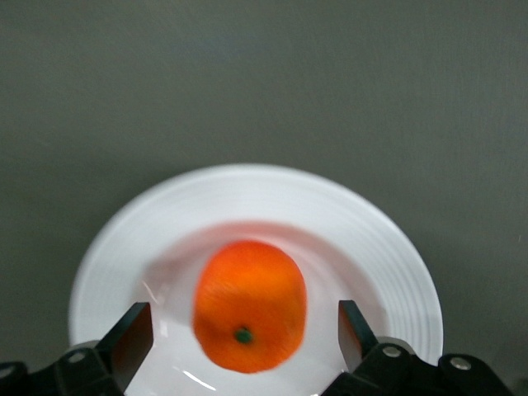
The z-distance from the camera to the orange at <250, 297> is 15.4 cm.
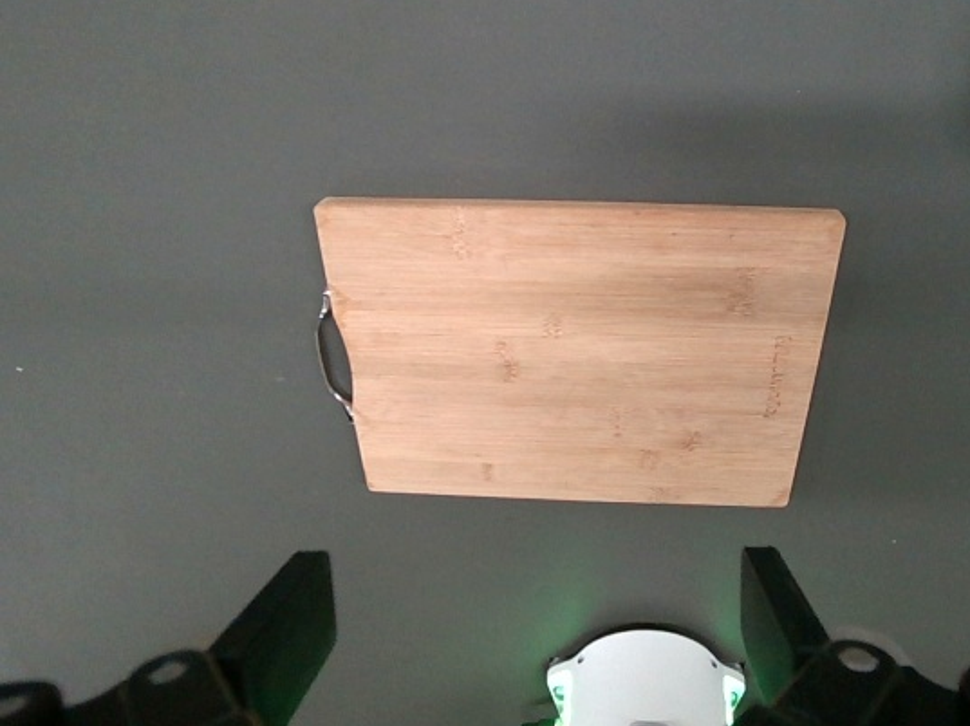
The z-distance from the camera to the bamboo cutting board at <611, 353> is 47.9 cm.
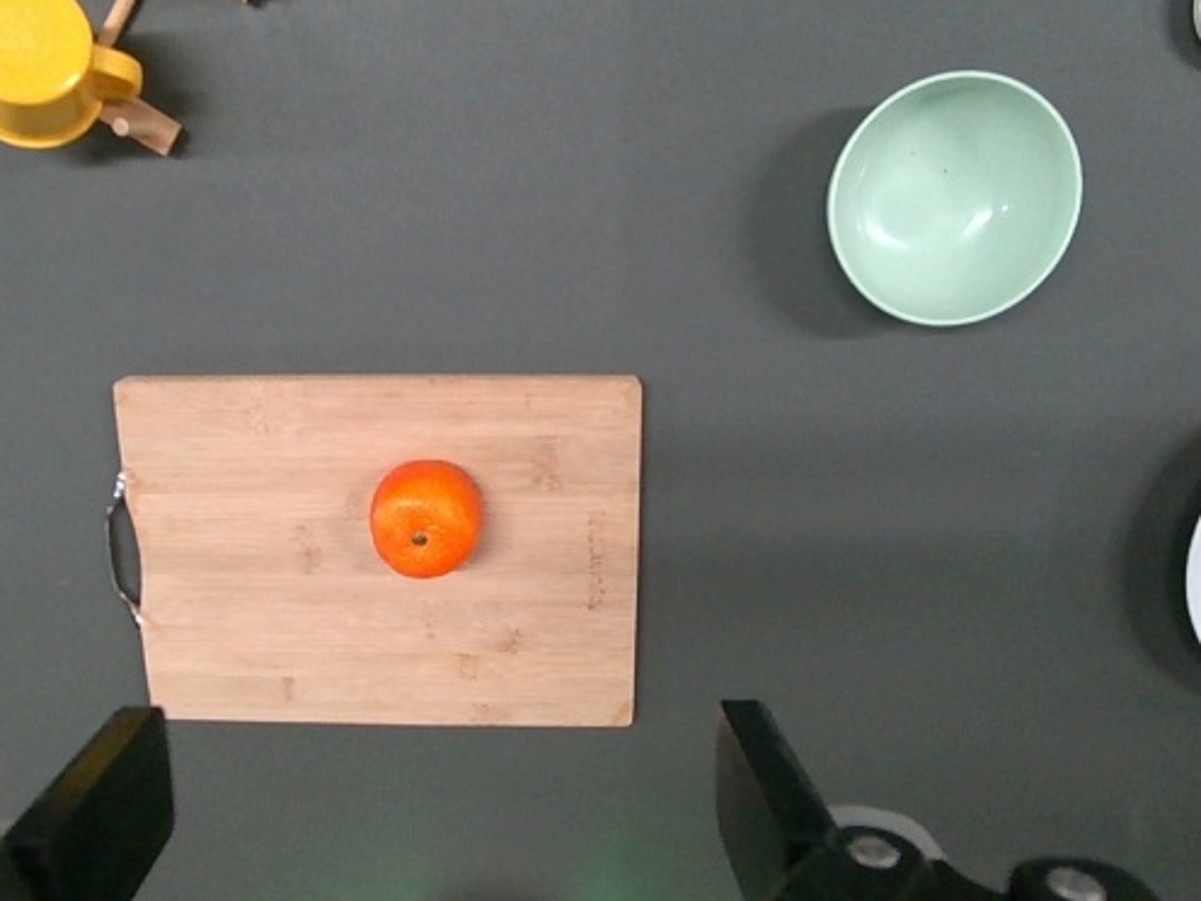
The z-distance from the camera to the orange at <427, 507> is 54.5 cm.
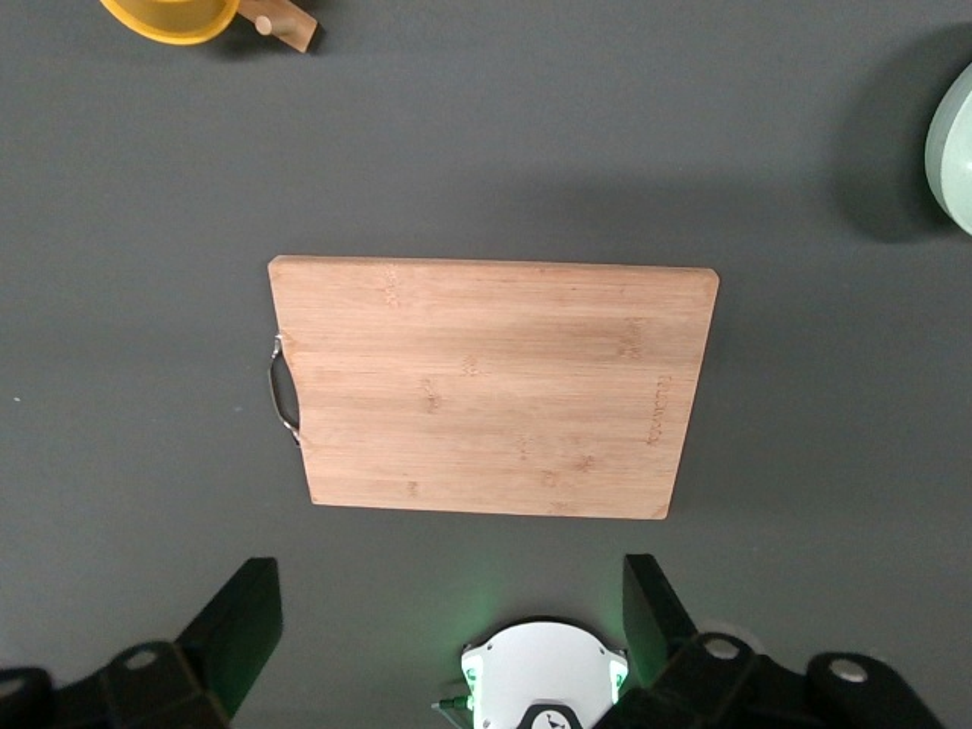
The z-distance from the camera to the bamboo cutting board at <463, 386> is 47.7 cm.
